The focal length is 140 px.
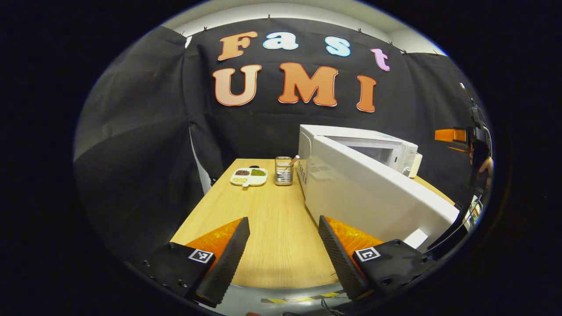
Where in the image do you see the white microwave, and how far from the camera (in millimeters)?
(386, 151), 402 millimeters

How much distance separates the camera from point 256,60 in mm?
665

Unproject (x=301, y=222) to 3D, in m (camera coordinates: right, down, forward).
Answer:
(0.060, 0.206, 0.377)

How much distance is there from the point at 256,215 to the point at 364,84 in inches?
42.61

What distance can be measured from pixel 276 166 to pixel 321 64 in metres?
0.782

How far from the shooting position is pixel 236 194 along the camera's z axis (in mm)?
506

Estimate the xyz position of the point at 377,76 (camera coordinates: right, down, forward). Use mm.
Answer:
(731, -727, 679)

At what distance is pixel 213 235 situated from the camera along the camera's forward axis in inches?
3.93

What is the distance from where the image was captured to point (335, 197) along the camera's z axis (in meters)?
0.273

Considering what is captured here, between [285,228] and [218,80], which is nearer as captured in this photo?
[285,228]

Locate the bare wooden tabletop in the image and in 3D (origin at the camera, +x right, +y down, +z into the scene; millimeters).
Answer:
[271, 228], at (-25, 214, 354)

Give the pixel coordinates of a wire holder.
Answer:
[284,170]

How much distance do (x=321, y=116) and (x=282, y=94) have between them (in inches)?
11.43

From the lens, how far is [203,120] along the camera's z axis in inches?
35.42

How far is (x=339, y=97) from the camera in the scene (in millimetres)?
758

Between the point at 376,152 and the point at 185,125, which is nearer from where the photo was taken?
the point at 376,152

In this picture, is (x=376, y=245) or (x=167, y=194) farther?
(x=167, y=194)

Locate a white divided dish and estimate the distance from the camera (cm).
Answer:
(249,176), 62.3 cm

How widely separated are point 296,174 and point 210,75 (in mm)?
951

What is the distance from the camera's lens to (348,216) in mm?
224

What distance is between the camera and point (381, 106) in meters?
0.777
